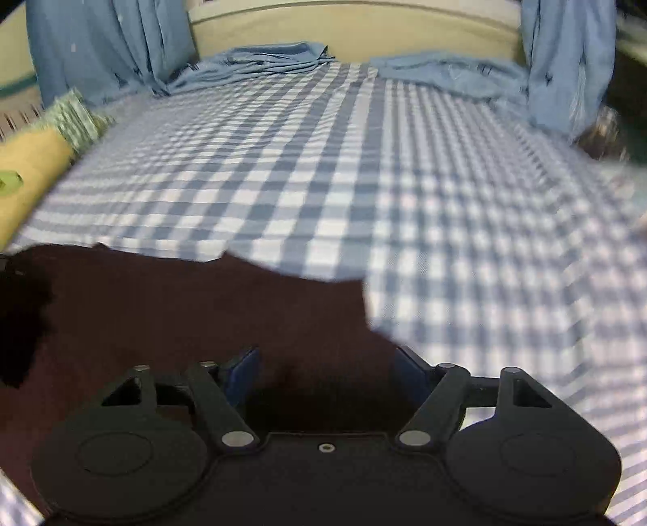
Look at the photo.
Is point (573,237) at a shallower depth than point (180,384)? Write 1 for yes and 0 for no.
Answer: 0
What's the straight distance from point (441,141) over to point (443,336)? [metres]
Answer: Around 0.361 m
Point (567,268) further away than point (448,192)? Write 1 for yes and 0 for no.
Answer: 0
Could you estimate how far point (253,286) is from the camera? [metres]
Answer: Around 0.278 m
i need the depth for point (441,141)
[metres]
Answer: Around 0.450 m
